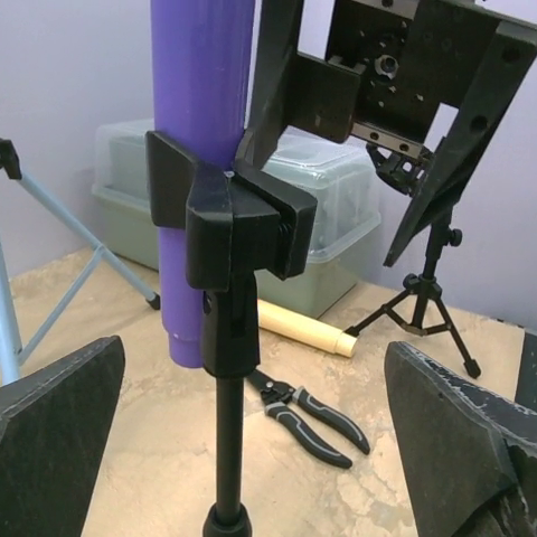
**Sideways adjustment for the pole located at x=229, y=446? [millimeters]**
13 mm left

